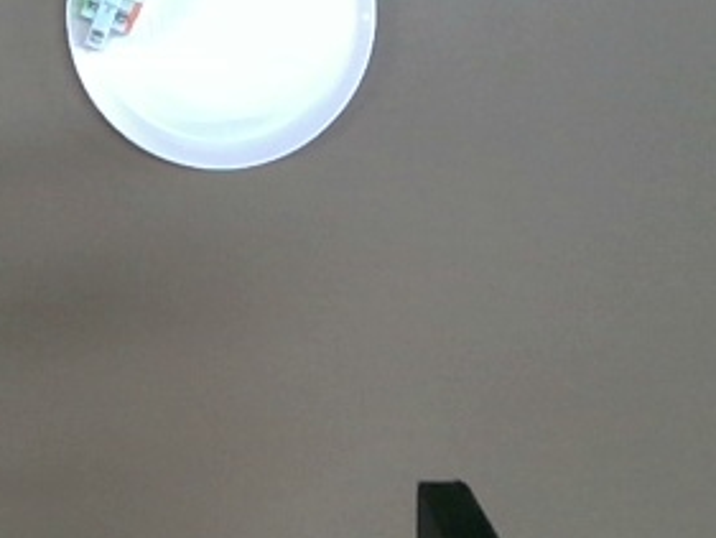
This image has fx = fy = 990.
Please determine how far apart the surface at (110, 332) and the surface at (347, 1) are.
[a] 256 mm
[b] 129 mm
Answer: [a]
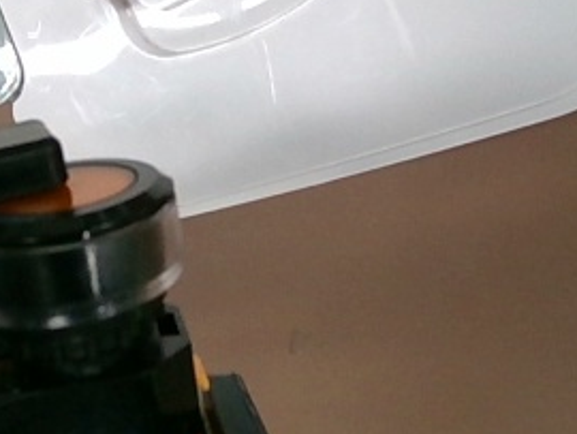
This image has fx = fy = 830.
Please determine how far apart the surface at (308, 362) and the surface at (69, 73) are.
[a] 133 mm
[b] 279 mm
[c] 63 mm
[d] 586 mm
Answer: [b]
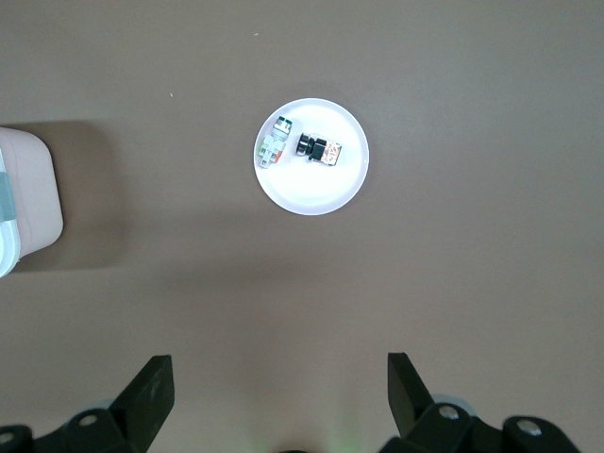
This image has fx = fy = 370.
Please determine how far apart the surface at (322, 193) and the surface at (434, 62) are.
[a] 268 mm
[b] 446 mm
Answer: [a]
